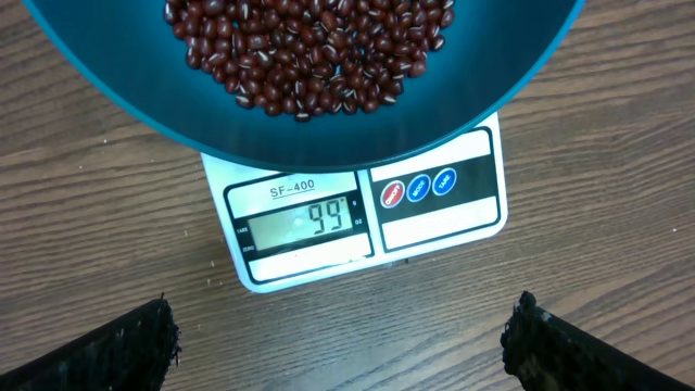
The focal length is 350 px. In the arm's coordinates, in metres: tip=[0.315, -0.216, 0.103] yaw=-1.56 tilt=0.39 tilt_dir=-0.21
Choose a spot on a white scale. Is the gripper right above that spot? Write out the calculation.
White scale: pixel (317, 226)
Going straight down, the gripper lands at: (331, 246)
Gap right in the picture: about -0.007 m
Gap up in the picture: about 0.010 m
Picture right, in the arm's axes = (cos(yaw), sin(yaw)) = (cos(-1.56), sin(-1.56)) = (0.011, -1.000)
Picture up, in the arm's axes = (-sin(yaw), cos(yaw)) = (1.000, 0.011)
Move = gap right * picture right + gap up * picture up = -0.007 * (0.011, -1.000) + 0.010 * (1.000, 0.011) = (0.010, 0.007) m
New position = tip + move = (0.315, -0.216) + (0.010, 0.007) = (0.325, -0.209) m
Distance to move = sqrt(0.010^2 + 0.007^2) = 0.012 m
Lined up (within 0.02 m)? 0.012 < 0.02, so yes
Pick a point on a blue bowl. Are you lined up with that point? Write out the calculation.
Blue bowl: pixel (112, 36)
Going straight down, the gripper lands at: (331, 246)
Gap right in the picture: about -0.073 m
Gap up in the picture: about 0.082 m
Picture right, in the arm's axes = (cos(yaw), sin(yaw)) = (cos(-1.56), sin(-1.56)) = (0.011, -1.000)
Picture up, in the arm's axes = (-sin(yaw), cos(yaw)) = (1.000, 0.011)
Move = gap right * picture right + gap up * picture up = -0.073 * (0.011, -1.000) + 0.082 * (1.000, 0.011) = (0.081, 0.074) m
New position = tip + move = (0.315, -0.216) + (0.081, 0.074) = (0.396, -0.142) m
Distance to move = sqrt(0.081^2 + 0.074^2) = 0.110 m
Lined up (within 0.02 m)? 0.110 >= 0.02, so no
